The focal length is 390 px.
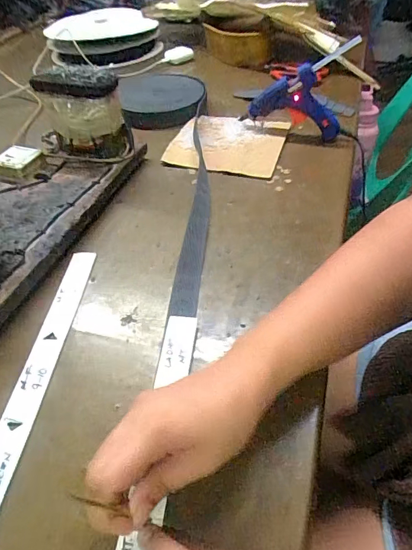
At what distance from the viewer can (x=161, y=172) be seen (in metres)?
0.541

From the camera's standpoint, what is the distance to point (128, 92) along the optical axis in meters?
0.645

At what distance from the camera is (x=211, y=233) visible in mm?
431

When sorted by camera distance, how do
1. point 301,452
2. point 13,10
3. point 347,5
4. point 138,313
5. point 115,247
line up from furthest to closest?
point 13,10, point 347,5, point 115,247, point 138,313, point 301,452

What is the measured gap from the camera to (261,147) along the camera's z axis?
1.883 ft

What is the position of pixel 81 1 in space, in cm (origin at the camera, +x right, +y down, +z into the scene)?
(-33.6, -74.0, 105.1)

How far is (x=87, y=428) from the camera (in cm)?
29.1

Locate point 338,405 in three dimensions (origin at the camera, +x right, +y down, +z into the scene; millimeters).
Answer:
(144, 142, 421)

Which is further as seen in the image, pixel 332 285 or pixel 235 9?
pixel 235 9

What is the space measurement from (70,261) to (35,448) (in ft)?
0.634

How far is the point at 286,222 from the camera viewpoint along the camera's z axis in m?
0.449

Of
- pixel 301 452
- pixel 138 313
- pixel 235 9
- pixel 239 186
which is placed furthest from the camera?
pixel 235 9

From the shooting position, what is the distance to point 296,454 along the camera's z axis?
0.876 ft

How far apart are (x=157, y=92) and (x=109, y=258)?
1.293 feet

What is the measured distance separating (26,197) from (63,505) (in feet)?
1.110

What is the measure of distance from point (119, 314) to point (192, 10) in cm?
81.1

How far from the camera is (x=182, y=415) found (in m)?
0.220

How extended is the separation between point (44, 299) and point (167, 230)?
0.494 ft

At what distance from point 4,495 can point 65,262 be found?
221mm

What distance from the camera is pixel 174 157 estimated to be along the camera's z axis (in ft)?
1.816

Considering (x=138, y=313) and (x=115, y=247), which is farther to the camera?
(x=115, y=247)

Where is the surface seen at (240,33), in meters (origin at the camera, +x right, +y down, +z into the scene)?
(0.069, -0.488, 0.784)

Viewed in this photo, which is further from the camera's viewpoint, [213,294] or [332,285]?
[213,294]
